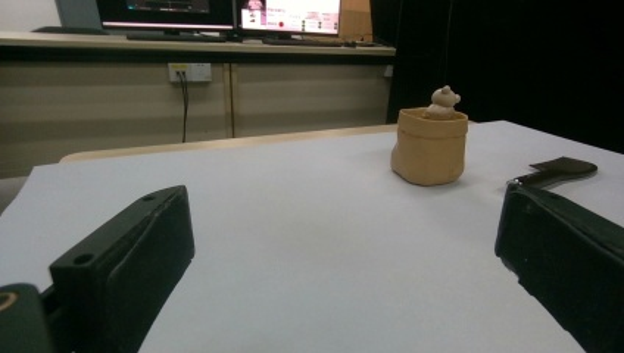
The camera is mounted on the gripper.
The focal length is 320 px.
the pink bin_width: not visible
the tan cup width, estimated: 7.5 cm
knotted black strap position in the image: knotted black strap not found
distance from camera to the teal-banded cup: teal-banded cup not visible
